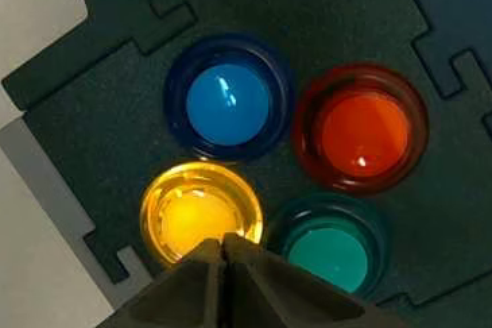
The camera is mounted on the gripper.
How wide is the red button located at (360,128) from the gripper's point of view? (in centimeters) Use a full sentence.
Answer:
The span of the red button located at (360,128) from edge to edge is 3.3 cm.
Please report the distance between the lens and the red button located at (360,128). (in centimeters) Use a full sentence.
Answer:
Looking through the camera, the red button located at (360,128) is about 13.6 cm away.
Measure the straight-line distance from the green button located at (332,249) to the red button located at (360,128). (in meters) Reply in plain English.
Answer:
Straight-line distance, the green button located at (332,249) to the red button located at (360,128): 0.031 m.
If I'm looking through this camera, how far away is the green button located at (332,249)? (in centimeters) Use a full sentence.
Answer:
The estimated depth of the green button located at (332,249) from the camera is 14.4 cm.
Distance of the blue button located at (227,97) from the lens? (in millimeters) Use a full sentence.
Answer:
In camera coordinates, the blue button located at (227,97) has a depth of 138 mm.
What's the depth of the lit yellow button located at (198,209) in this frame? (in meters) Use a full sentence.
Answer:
The estimated depth of the lit yellow button located at (198,209) from the camera is 0.148 m.
